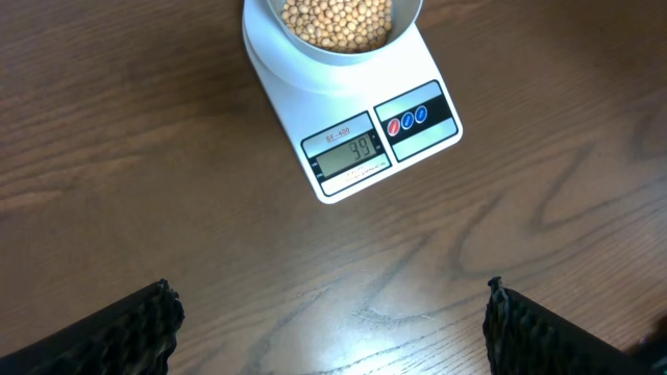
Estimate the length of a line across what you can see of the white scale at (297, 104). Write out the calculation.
True size ≈ 15.2 cm
Opposite edges: (274, 109), (423, 38)
Size in the image = sqrt((423 - 274)^2 + (109 - 38)^2) = 165 px
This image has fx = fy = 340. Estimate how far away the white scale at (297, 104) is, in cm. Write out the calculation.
Depth = focal length * true size / size in the image = 340 * 15.2 / 165 = 31.3 cm
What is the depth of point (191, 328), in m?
0.29
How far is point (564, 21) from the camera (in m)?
0.36
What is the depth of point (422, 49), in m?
0.31
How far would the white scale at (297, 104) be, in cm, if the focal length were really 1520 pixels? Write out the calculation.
Depth = focal length * true size / size in the image = 1520 * 15.2 / 165 = 140.0 cm
